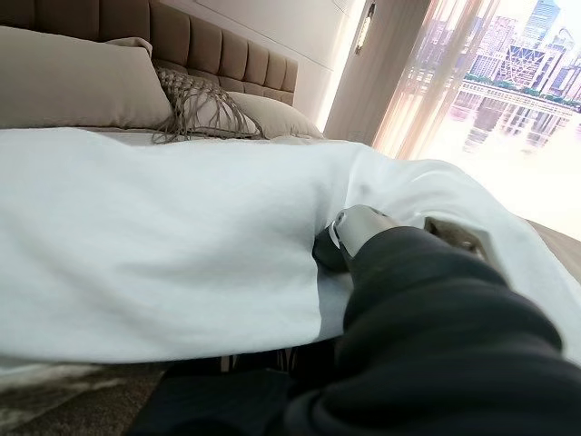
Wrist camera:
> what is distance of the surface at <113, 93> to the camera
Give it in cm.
Roughly 78.5 centimeters.
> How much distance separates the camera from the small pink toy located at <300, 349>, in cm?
I can't spot any small pink toy.
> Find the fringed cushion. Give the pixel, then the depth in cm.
<196, 109>, 94.7 centimeters
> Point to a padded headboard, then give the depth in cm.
<210, 45>, 126.2 centimeters
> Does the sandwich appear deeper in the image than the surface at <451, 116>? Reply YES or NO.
I can't spot any sandwich.
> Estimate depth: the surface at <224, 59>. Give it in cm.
Maybe 134.7 centimeters.
